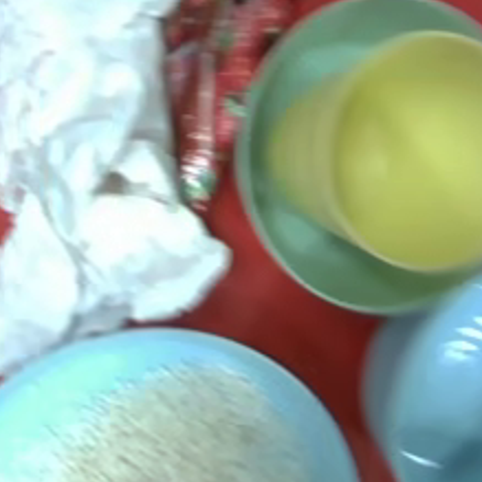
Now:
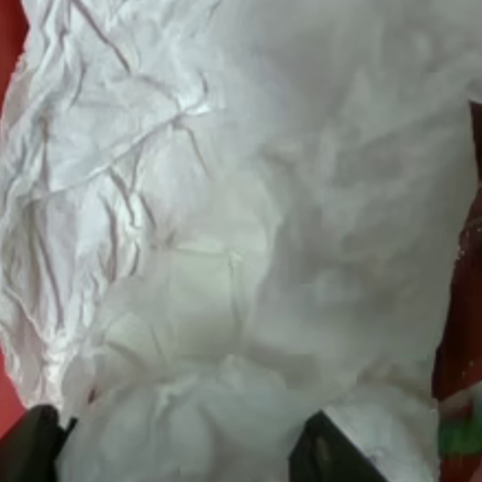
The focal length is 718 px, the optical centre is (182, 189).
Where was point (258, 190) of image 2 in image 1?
[81, 51]
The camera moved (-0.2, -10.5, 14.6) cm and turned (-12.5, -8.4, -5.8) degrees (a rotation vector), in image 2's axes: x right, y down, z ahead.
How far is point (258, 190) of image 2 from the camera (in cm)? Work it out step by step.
In image 1: (81, 51)
Lens distortion: small
Corrected for the turn = (81, 51) rotated by (12.5, 8.4, 5.8) degrees = (207, -124)
Parallax in y = -124 − 190 = -314 px
Pixels from centre = -124 − 189 = -313 px
Depth = (focal length × move down − pixels from centre × move ahead) ÷ parallax = (718 × (-10.5) − (-313) × 14.6) ÷ (-314) = (-7539 − (-4569.8)) ÷ (-314) = -2969.2 ÷ (-314) = 9.5 cm
